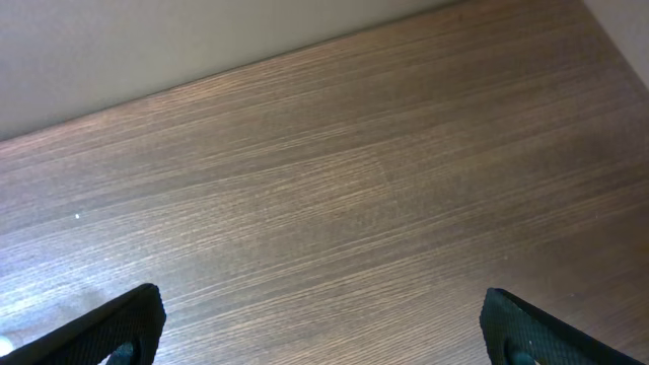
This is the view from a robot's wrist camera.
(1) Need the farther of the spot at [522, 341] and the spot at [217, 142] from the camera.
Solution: The spot at [217, 142]
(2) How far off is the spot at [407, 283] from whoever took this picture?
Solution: 30.2 centimetres
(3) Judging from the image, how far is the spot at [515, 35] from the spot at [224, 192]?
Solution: 38.0 centimetres
